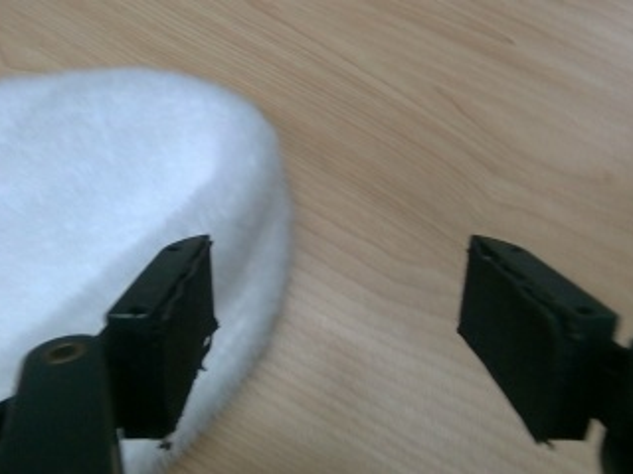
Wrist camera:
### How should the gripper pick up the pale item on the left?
It looks soft and flexible, so pinch a fold or edge of it firmly enough that it doesn't slip out.

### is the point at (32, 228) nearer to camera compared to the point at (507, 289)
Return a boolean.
false

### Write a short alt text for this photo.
A robot gripper with open black jaws hovers over a wood-grain surface beside a soft white item.

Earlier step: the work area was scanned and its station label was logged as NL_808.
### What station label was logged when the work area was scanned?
NL_808

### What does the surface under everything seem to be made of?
It seems to be wood, or a laminate with a wood-grain pattern.

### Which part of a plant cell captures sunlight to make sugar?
The chloroplast

